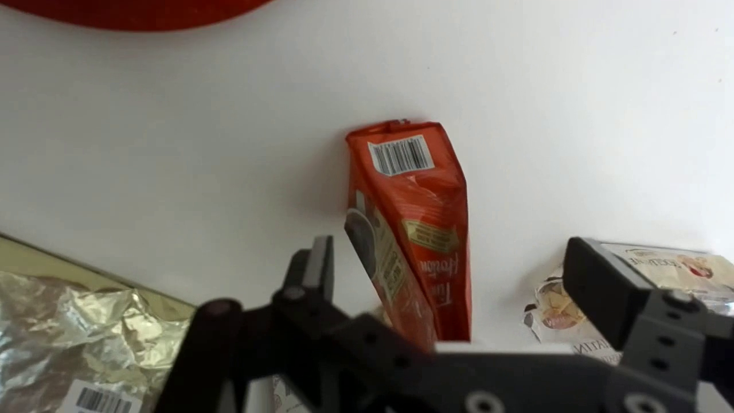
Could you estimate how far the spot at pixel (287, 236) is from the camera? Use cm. 34.4 cm.
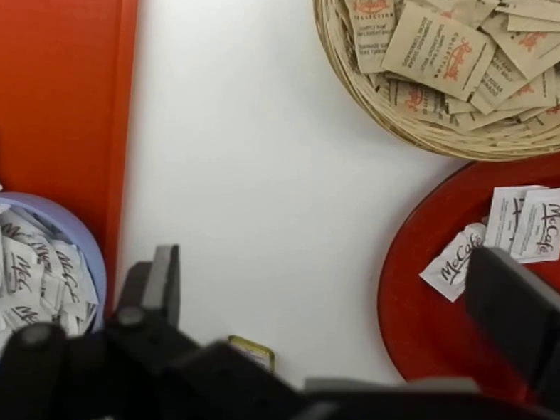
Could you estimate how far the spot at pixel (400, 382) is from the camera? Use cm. 47.3 cm.
